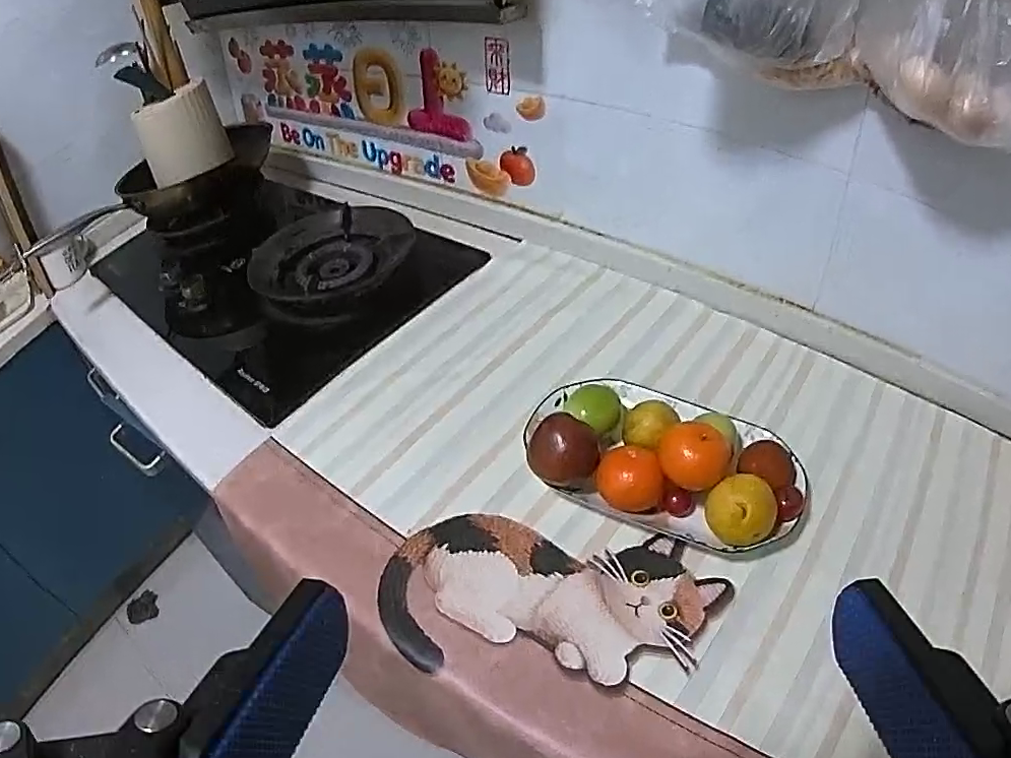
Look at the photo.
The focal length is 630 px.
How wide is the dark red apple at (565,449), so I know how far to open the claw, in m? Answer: I'd put it at 0.063m.
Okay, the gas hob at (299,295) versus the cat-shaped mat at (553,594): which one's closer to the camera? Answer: The closer one is the cat-shaped mat.
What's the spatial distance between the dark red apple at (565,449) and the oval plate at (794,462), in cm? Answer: About 22.0cm apart.
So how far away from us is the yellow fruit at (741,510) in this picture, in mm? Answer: Around 500mm.
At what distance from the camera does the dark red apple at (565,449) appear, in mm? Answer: Roughly 532mm from the viewpoint.
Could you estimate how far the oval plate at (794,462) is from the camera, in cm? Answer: I'd say 57.2cm.
